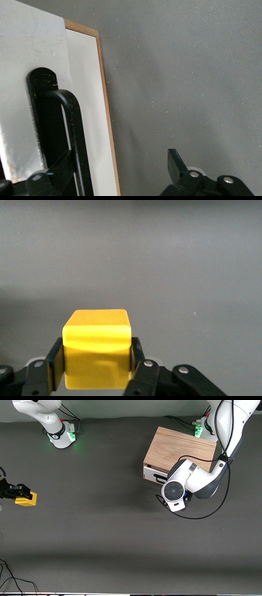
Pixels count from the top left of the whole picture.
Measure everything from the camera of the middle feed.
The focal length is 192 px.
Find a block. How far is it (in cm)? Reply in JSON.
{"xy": [97, 348], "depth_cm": 14.0}
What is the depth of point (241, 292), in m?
0.554
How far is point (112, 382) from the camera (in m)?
0.144
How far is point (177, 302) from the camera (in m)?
0.578
